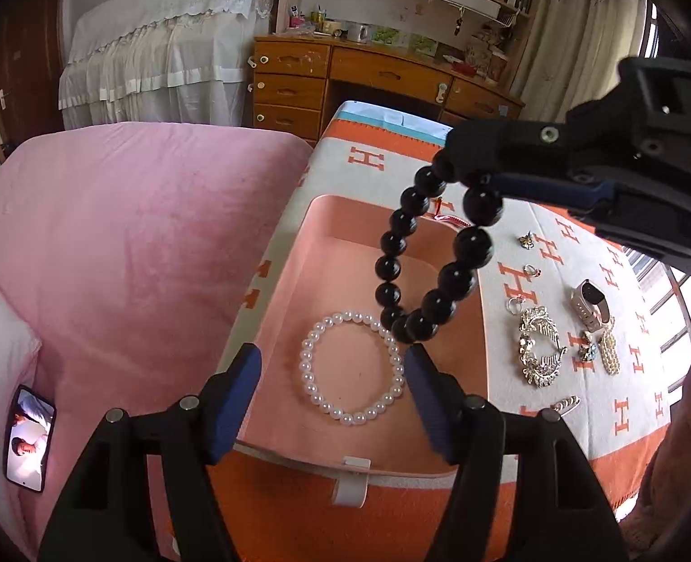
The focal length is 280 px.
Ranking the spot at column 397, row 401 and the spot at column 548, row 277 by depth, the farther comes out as the spot at column 548, row 277.
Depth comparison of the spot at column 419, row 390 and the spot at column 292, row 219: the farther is the spot at column 292, row 219.
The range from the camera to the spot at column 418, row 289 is 22.1 centimetres.
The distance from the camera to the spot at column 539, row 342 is 21.0 centimetres.
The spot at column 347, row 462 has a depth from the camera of 11.8 centimetres.
